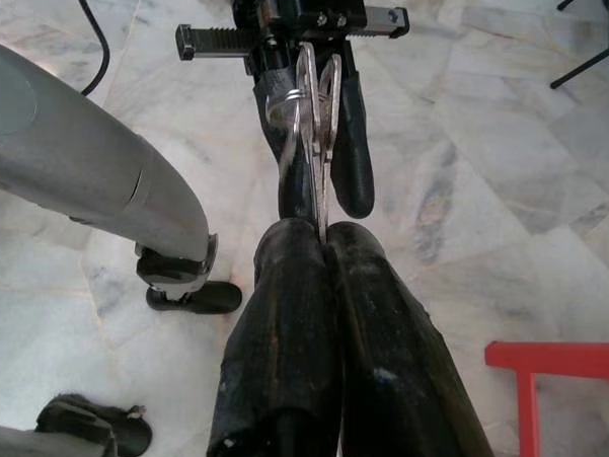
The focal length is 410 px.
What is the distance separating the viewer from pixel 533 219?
1055 millimetres

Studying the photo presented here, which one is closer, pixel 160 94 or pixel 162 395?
pixel 162 395

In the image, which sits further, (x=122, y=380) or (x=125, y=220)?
(x=122, y=380)

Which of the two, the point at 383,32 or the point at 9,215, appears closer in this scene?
the point at 383,32

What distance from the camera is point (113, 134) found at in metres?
0.304

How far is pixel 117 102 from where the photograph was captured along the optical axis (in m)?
1.004

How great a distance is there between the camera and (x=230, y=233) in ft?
3.010

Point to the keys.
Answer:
[311,96]

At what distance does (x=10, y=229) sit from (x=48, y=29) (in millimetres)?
557

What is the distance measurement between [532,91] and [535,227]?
1.524ft

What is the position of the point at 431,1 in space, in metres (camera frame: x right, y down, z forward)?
(0.415, -0.743, 1.304)

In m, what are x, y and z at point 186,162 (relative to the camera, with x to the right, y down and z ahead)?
(-0.280, -0.158, 0.969)

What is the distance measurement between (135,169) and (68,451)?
0.817ft

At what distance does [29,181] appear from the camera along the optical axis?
26.8 centimetres

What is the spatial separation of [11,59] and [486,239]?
1.005 meters

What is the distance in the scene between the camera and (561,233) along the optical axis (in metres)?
1.053

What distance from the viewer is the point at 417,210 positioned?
1.012m

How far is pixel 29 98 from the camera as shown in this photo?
0.249 meters
